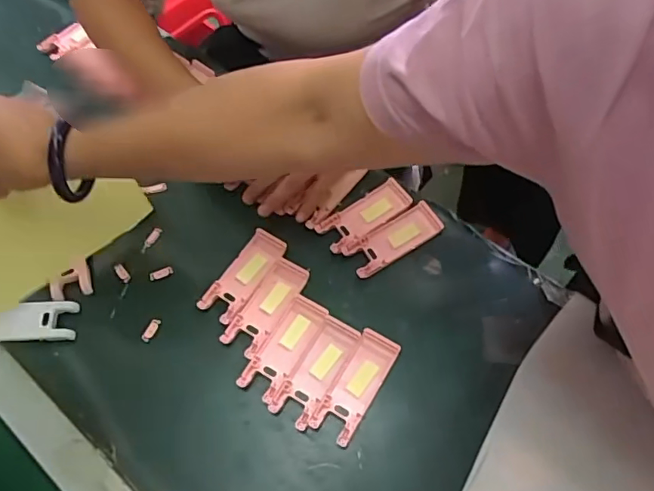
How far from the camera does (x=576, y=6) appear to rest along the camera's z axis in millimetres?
195

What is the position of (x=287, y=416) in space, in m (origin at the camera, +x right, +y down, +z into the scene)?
(-0.036, 0.157, 0.487)

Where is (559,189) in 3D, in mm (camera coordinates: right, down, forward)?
(111, -27, 252)

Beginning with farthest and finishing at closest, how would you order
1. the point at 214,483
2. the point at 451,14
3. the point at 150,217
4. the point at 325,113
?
the point at 150,217, the point at 214,483, the point at 325,113, the point at 451,14

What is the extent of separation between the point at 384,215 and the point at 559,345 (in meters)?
0.217

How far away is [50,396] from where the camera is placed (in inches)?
19.69

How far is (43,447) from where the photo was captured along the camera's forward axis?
0.479 meters

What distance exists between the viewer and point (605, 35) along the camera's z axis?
189mm

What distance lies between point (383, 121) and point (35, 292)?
42.2cm

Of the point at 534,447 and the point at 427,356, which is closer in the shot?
the point at 534,447

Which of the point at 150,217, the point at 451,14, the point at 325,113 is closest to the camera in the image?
the point at 451,14

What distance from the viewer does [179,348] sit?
0.522 metres

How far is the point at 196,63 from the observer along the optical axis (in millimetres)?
682

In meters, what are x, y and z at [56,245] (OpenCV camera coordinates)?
(-0.276, 0.000, 0.540)

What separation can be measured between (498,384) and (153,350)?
0.334m

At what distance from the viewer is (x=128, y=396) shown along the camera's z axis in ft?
1.639

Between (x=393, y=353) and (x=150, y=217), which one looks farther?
(x=150, y=217)

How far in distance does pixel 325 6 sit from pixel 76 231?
0.367 m

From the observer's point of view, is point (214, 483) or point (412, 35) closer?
point (412, 35)

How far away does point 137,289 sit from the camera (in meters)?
0.556

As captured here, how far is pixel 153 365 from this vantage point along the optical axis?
51.3cm

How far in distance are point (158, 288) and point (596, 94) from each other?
46.2 centimetres

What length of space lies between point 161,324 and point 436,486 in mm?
302
